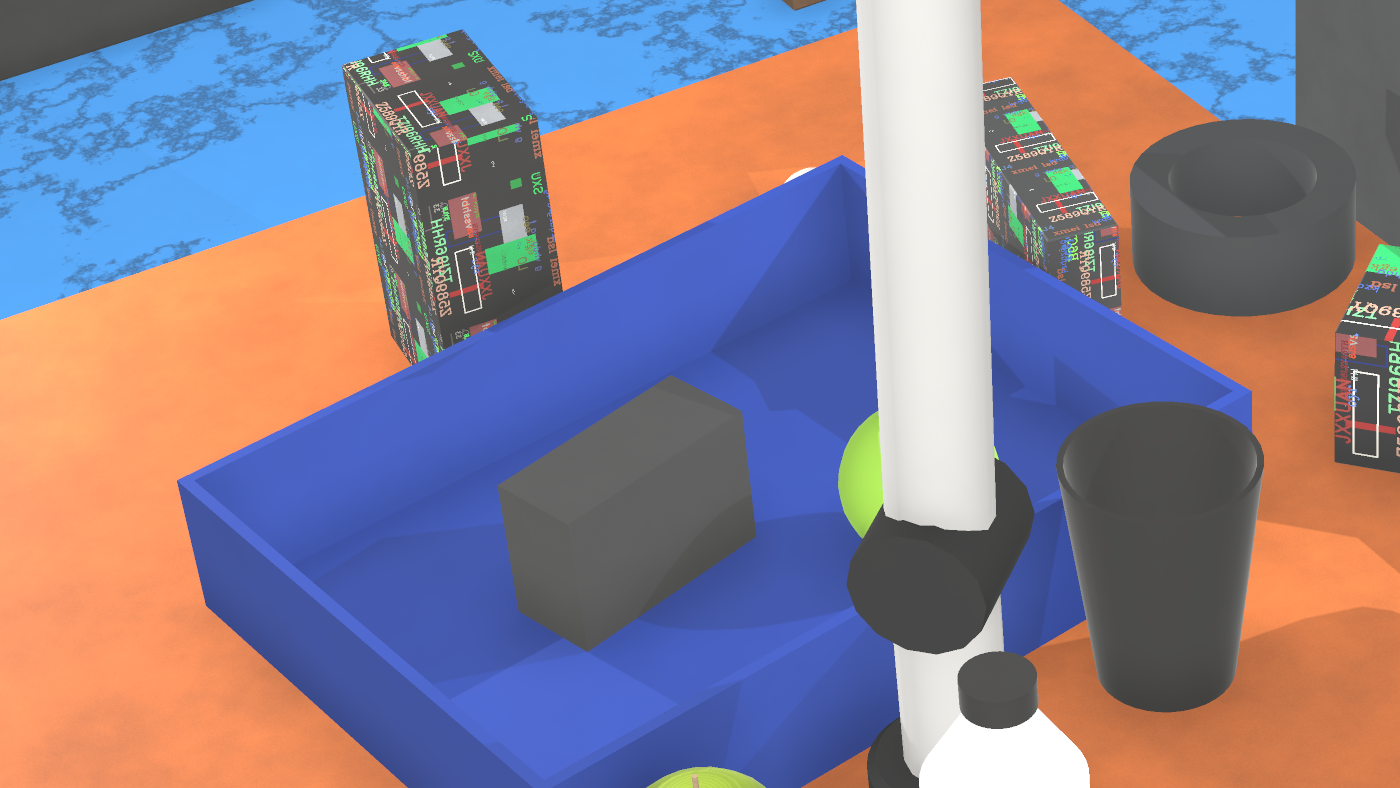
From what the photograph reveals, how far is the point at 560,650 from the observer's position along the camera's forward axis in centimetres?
160.5

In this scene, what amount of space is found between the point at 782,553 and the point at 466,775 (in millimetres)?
237

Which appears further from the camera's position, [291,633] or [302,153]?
[302,153]

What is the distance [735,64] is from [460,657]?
216.8cm

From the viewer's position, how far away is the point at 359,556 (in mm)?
1679

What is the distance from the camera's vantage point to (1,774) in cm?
157.7

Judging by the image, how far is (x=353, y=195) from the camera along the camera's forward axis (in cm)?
357.6

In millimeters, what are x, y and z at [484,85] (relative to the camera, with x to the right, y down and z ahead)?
(-106, -152, 1713)

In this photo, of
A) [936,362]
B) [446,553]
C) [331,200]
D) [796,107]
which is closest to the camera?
[936,362]

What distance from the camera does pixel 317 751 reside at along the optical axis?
1.568m

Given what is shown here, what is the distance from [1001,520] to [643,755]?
18.2cm

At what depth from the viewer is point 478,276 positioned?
171.6cm

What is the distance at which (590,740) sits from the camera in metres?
1.550

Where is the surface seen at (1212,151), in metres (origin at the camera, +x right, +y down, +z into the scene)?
(0.270, -0.128, 1.828)

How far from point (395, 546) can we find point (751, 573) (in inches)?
7.01

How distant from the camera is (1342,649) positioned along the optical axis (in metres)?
1.554

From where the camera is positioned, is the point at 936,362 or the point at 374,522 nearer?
the point at 936,362

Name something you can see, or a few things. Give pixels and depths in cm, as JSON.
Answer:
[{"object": "block", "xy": [628, 511], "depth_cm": 158.6}]
